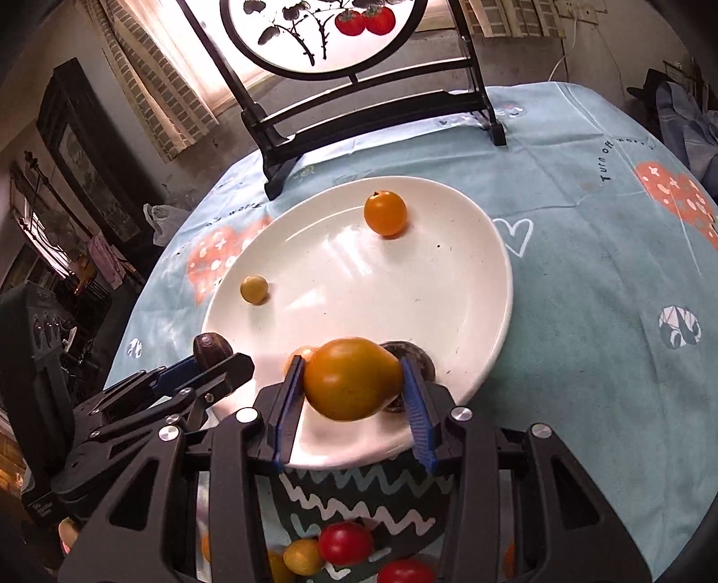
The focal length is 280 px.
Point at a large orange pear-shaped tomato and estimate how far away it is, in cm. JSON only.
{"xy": [352, 379], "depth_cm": 10.1}
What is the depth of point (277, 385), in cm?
9.6
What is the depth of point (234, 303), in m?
0.254
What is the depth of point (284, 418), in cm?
7.9
